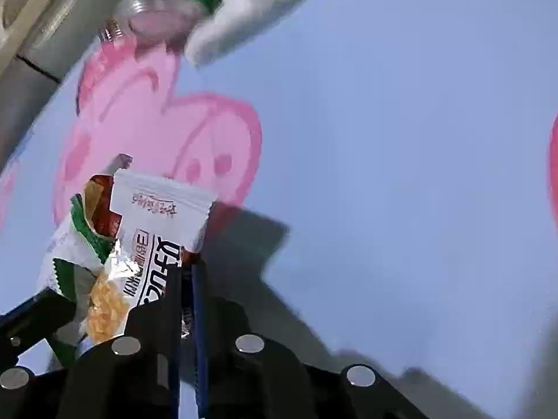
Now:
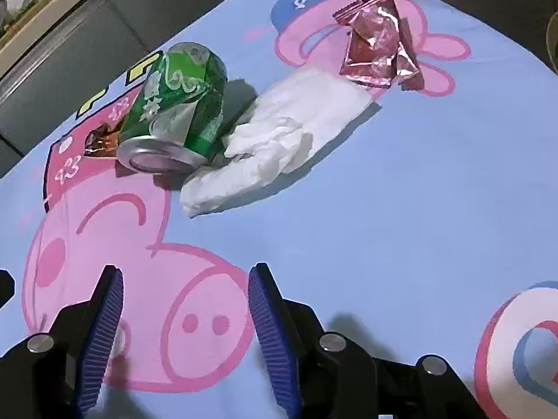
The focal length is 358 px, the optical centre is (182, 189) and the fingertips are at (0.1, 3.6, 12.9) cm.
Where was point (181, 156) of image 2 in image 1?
[179, 8]
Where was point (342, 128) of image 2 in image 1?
out of view
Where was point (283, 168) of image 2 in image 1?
out of view
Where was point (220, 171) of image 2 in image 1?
[217, 12]
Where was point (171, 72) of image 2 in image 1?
out of view
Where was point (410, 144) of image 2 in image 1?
out of view
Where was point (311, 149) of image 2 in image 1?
out of view
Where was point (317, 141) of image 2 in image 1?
out of view
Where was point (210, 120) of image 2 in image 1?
out of view
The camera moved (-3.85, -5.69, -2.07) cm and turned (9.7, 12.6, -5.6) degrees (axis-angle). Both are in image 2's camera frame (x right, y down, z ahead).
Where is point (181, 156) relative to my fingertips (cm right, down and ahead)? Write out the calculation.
In image 1: (179, 8)
Lens distortion: too large to triangulate
Estimated depth ≈ 22.8 cm
Right of the camera = (x - centre x) × depth / focal length = (181 - 182) × 22.8 / 358 = -0.1 cm
Down from the camera = (y - centre y) × depth / focal length = (156 - 189) × 22.8 / 358 = -2.1 cm
From the fingertips = (right, down, depth) - fingertips = (-0.1, -2.1, 22.8) - (0.1, 3.6, 12.9) = (-0.2, -5.7, 9.9) cm
If I closed now, would that point be between the fingertips? no
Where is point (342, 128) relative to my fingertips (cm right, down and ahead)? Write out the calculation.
In image 1: out of view, so can't triangulate
Estimated depth ≈ 19.6 cm
Right of the camera ≈ 9.6 cm
Down from the camera ≈ -3.6 cm
From the fingertips = (right, down, depth) - fingertips = (9.6, -3.6, 19.6) - (0.1, 3.6, 12.9) = (9.5, -7.2, 6.7) cm
If I closed now, would that point be between the fingertips? no
